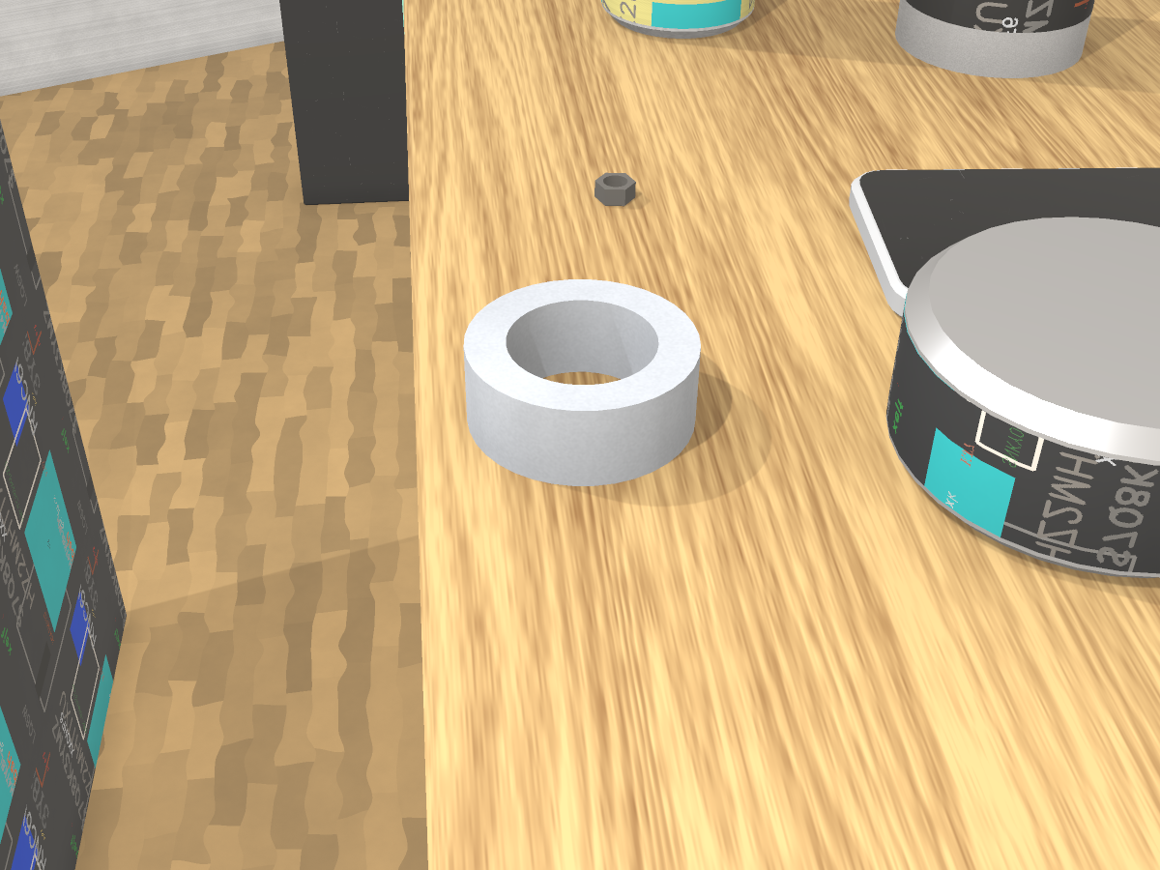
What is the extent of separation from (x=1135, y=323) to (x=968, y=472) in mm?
45

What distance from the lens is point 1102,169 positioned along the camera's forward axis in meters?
0.39

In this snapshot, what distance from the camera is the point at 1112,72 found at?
18.09 inches

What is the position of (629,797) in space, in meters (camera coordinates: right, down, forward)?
(0.008, 0.058, 0.227)

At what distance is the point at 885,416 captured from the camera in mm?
309

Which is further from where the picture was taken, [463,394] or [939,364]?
[463,394]

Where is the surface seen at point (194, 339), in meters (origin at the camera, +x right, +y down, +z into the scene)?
(-0.547, -0.135, 2.017)

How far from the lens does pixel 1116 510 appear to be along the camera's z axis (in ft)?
0.84

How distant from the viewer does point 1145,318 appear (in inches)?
10.89

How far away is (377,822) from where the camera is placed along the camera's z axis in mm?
1361

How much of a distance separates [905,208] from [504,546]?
0.517 ft

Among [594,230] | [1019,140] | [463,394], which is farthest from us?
[1019,140]

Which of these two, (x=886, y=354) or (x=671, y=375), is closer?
(x=671, y=375)

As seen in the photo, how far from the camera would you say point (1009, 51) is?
1.474 ft

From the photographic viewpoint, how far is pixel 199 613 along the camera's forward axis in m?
1.58

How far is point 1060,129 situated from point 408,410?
151.1 centimetres

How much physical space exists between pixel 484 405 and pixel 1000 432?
101 millimetres
